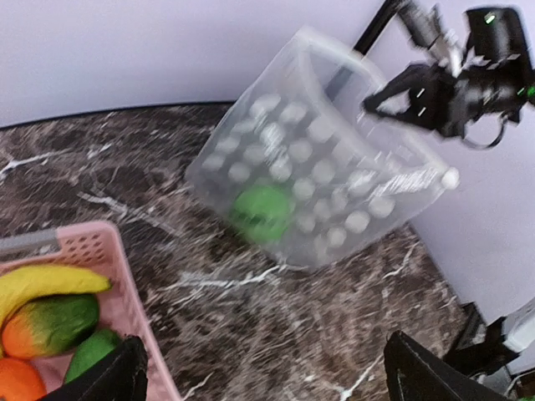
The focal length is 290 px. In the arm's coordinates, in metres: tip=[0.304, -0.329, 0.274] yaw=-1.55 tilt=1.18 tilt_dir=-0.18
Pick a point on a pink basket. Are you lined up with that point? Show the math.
Pink basket: at (107, 251)
Going straight down, the gripper lands at: (171, 384)
Error right in the picture: about -0.100 m
Error up in the picture: about 0.130 m
Picture right, in the arm's axes = (cos(yaw), sin(yaw)) = (cos(-1.55), sin(-1.55)) = (0.021, -1.000)
Picture up, in the arm's axes = (-sin(yaw), cos(yaw)) = (1.000, 0.021)
Move = error right * picture right + error up * picture up = -0.100 * (0.021, -1.000) + 0.130 * (1.000, 0.021) = (0.128, 0.103) m
New position = tip + move = (0.304, -0.329) + (0.128, 0.103) = (0.432, -0.226) m
Length of the move = sqrt(0.128^2 + 0.103^2) = 0.164 m
Lined up (within 0.02 m)? 0.164 >= 0.02, so no
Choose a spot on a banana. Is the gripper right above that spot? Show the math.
Banana: at (50, 284)
Going straight down, the gripper lands at: (171, 384)
Error right in the picture: about -0.144 m
Error up in the picture: about 0.065 m
Picture right, in the arm's axes = (cos(yaw), sin(yaw)) = (cos(-1.55), sin(-1.55)) = (0.021, -1.000)
Picture up, in the arm's axes = (-sin(yaw), cos(yaw)) = (1.000, 0.021)
Move = error right * picture right + error up * picture up = -0.144 * (0.021, -1.000) + 0.065 * (1.000, 0.021) = (0.062, 0.145) m
New position = tip + move = (0.304, -0.329) + (0.062, 0.145) = (0.366, -0.184) m
Length of the move = sqrt(0.062^2 + 0.145^2) = 0.158 m
Lined up (within 0.02 m)? 0.158 >= 0.02, so no
